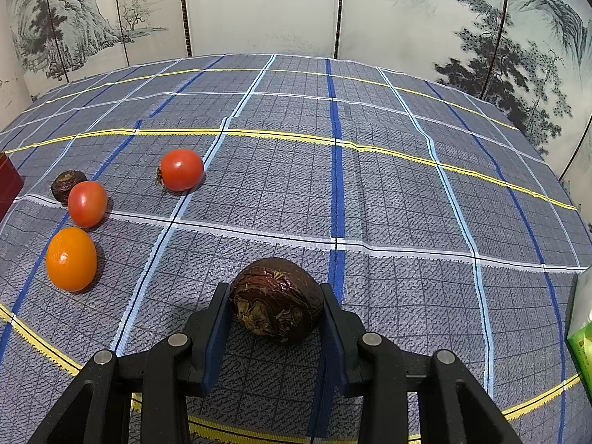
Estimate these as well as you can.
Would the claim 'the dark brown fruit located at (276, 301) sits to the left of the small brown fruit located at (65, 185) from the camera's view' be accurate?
no
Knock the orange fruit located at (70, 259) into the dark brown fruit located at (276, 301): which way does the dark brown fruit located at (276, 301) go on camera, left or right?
right
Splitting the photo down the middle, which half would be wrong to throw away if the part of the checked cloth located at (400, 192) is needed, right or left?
right
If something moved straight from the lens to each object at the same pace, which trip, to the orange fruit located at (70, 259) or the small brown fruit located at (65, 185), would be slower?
the small brown fruit
